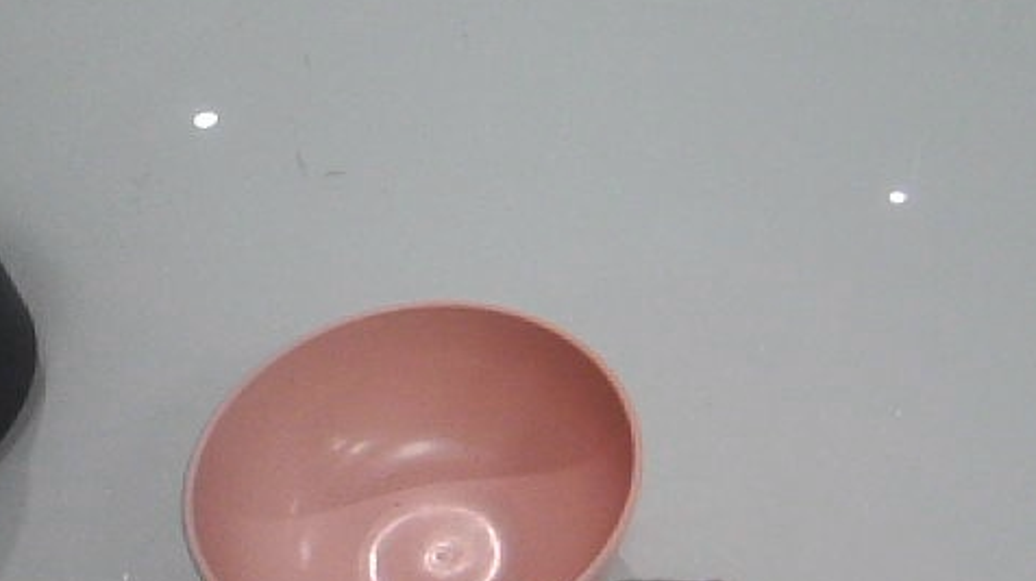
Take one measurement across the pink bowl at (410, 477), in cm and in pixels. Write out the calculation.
Physical span ≈ 13.0 cm
Edge pixels: (202, 577), (615, 385)
Span in the image = √((615 - 202)² + (577 - 385)²) = 455 px
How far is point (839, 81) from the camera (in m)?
0.559
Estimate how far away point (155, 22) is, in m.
0.631
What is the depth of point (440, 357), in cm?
36.9
